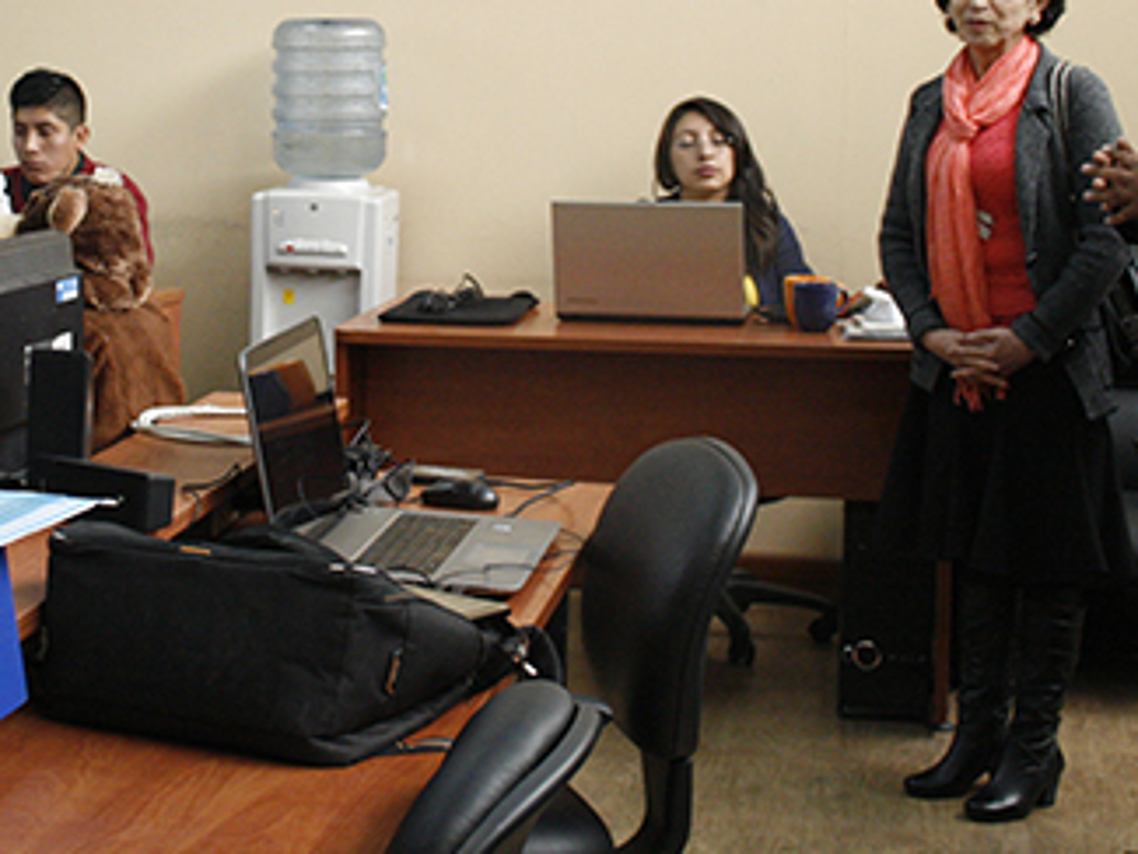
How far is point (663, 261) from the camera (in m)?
3.29
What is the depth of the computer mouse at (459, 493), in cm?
227.1
